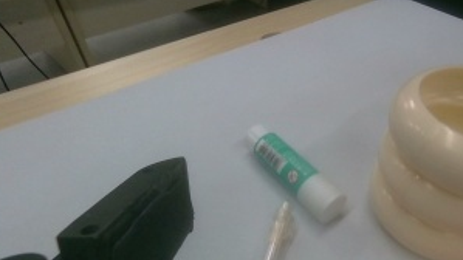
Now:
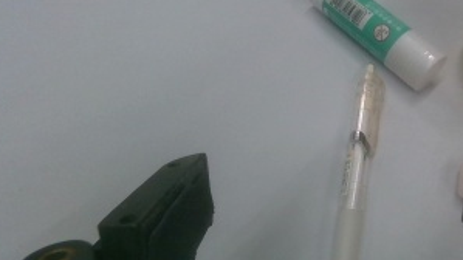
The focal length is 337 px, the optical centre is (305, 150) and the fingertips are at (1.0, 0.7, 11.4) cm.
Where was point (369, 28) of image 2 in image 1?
[284, 173]
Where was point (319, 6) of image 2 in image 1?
[252, 152]
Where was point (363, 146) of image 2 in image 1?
out of view
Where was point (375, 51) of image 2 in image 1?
[290, 190]
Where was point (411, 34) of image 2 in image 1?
[315, 178]
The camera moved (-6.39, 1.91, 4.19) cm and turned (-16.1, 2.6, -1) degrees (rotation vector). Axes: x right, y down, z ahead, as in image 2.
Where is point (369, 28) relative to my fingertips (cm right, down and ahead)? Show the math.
Same point in image 1: (284, 173)
Lens distortion: small
Without the rotation = (284, 173) rotated by (16.1, -2.6, 1) degrees = (268, 77)
Parallax in x = 268 − 369 = -101 px
Pixels from centre = 268 − 305 = -37 px
Depth = (focal length × move right − pixels from centre × move ahead) / parallax = (337 × (-6.39) − (-37) × 4.19) / (-101) = (-2153.43 − (-155.03)) / (-101) = -1998.4 / (-101) = 19.8 cm
Right of the camera = (x − centre x) × depth / focal length = (369 − 305) × 19.8 / 337 = 3.8 cm
Down from the camera = (y − centre y) × depth / focal length = (28 − 150) × 19.8 / 337 = -7.2 cm
From the fingertips = (right, down, depth) − fingertips = (3.8, -7.2, 19.8) − (1.0, 0.7, 11.4) = (2.8, -7.9, 8.4) cm
If I closed now, would that point be between the fingertips? no
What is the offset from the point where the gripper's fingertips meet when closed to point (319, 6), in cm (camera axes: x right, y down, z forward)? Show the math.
Same point in image 1: (252, 152)
Lens distortion: small
Without the rotation = (252, 152) rotated by (16.1, -2.6, 1) degrees = (235, 53)
Parallax in x = 235 − 319 = -84 px
Pixels from centre = 235 − 305 = -70 px
Depth = (focal length × move right − pixels from centre × move ahead) / parallax = (337 × (-6.39) − (-70) × 4.19) / (-84) = (-2153.43 − (-293.3)) / (-84) = -1860.13 / (-84) = 22.1 cm
Right of the camera = (x − centre x) × depth / focal length = (319 − 305) × 22.1 / 337 = 0.9 cm
Down from the camera = (y − centre y) × depth / focal length = (6 − 150) × 22.1 / 337 = -9.4 cm
From the fingertips = (right, down, depth) − fingertips = (0.9, -9.4, 22.1) − (1.0, 0.7, 11.4) = (-0.1, -10.1, 10.7) cm
If I closed now, would that point be between the fingertips? no
